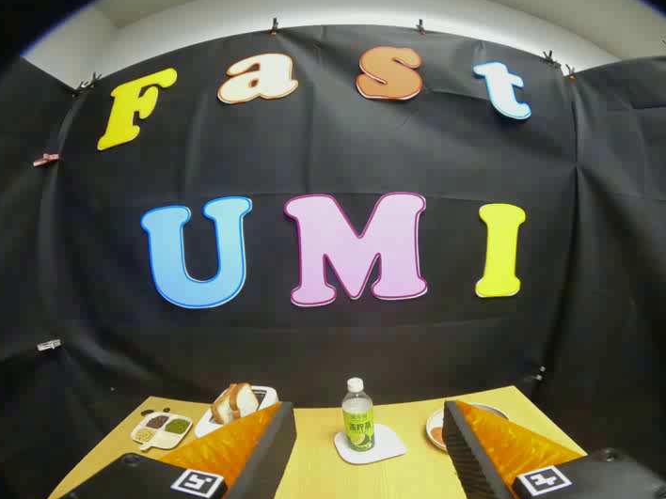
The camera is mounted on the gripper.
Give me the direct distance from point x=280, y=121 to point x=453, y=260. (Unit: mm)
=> 656
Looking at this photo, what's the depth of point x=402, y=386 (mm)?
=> 785
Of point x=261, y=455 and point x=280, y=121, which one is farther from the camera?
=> point x=280, y=121
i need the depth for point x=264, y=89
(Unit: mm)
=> 797
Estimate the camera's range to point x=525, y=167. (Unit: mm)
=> 797
